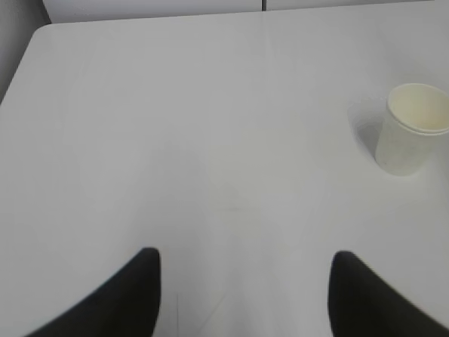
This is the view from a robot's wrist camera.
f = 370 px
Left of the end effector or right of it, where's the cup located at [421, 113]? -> Right.
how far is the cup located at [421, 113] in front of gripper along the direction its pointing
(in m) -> 0.287 metres.
